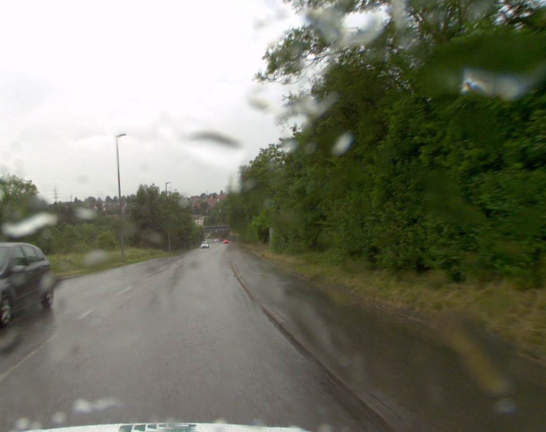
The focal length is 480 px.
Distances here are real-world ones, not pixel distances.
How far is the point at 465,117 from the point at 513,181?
1.82 metres

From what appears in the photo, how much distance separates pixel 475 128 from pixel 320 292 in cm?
545

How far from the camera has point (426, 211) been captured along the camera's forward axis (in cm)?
1039

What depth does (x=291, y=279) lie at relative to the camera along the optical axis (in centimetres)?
1710

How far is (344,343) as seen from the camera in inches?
265

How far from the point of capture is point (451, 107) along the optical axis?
9.55m

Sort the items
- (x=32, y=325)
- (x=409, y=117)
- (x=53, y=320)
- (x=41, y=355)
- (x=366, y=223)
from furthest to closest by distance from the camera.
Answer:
(x=366, y=223), (x=409, y=117), (x=53, y=320), (x=32, y=325), (x=41, y=355)

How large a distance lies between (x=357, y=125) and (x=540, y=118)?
18.3 ft

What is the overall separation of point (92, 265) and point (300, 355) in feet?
81.6

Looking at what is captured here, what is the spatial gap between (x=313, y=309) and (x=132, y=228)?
5993cm

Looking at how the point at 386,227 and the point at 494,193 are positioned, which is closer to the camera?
the point at 494,193

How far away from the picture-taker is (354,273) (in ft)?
46.6

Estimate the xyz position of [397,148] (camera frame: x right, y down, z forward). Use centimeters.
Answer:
(238, -135, 1107)

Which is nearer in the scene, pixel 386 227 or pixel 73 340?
pixel 73 340

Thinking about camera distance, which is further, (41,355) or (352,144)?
(352,144)

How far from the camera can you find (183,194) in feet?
258

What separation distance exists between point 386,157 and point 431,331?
14.5ft

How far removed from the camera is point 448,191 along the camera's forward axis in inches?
378

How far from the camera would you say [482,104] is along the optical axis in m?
8.48

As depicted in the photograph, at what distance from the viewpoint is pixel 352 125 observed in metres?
15.4

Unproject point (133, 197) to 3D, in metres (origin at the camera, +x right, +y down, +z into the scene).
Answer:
(-20.00, -2.61, 65.17)

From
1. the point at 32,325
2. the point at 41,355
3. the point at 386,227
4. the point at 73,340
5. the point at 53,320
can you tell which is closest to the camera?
the point at 41,355

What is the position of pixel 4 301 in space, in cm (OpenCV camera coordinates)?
(-509, 160, 807)
